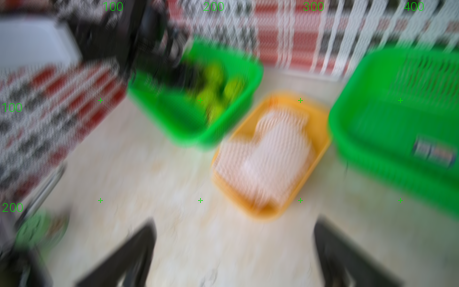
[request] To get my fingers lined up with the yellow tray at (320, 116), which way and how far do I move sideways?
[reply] 179 millimetres right
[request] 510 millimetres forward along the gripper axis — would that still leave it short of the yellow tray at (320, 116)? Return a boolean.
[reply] false
